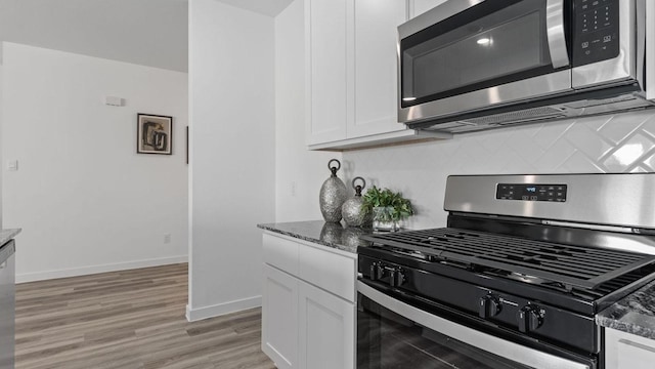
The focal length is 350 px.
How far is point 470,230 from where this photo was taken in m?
1.52

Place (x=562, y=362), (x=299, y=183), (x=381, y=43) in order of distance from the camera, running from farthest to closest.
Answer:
(x=299, y=183)
(x=381, y=43)
(x=562, y=362)

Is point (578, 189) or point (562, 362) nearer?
point (562, 362)

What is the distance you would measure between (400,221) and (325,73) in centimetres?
94

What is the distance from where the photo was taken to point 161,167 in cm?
482

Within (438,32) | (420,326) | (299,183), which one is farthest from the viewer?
(299,183)

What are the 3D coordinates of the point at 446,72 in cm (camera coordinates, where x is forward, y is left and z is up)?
(135, -45, 43)

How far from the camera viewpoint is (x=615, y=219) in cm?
111

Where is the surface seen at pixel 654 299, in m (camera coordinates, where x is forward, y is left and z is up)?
(0.76, -0.70, -0.25)

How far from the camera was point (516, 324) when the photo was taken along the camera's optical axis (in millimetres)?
820

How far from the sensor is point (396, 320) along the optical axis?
1.17m

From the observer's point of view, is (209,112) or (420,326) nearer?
(420,326)

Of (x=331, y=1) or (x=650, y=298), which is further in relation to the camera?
(x=331, y=1)

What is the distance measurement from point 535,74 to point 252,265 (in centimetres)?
274

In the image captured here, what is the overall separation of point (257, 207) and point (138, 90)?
8.85 feet

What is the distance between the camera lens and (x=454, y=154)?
5.48 feet

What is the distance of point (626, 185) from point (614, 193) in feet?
0.13

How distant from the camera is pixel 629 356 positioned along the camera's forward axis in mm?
659

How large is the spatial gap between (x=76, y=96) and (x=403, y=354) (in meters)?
4.79

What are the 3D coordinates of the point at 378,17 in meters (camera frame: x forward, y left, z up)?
(1.66, -0.24, 0.78)

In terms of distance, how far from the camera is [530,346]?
79cm

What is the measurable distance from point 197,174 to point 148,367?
142 cm

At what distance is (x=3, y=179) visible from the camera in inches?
155
